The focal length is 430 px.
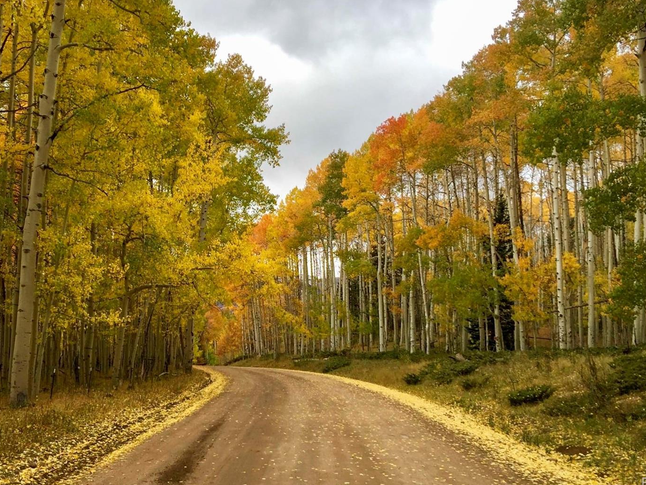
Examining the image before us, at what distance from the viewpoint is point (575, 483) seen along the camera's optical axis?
5.75 m

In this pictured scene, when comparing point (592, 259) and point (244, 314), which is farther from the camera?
point (244, 314)

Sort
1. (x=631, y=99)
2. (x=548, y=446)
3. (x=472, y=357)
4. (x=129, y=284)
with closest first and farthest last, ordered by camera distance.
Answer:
(x=548, y=446) < (x=631, y=99) < (x=129, y=284) < (x=472, y=357)

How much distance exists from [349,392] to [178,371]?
1162 cm

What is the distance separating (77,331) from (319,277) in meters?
26.6

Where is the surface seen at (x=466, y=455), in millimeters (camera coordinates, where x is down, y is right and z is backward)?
(3453, 2342, -6894)

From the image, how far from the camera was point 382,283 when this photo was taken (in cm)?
2623

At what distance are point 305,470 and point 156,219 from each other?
8.89m

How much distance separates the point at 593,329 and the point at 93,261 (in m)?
16.6

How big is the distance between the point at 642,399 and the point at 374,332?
106 ft

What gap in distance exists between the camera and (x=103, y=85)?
35.8ft

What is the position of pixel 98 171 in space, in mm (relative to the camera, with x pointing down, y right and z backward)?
(-1641, -5177, -10145)

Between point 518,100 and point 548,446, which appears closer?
point 548,446

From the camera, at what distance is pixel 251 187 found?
61.5ft

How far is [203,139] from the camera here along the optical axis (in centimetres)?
1553

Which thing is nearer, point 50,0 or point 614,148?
point 50,0

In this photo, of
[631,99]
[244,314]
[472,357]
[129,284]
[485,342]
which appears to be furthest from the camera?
[244,314]

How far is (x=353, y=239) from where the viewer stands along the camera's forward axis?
4434cm

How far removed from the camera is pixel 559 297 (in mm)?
15170

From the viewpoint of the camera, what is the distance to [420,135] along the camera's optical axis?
21.4 meters

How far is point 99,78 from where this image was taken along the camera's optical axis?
10.8 metres

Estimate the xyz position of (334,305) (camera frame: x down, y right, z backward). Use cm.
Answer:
(440, 80, -2991)

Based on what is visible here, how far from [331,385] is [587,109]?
489 inches
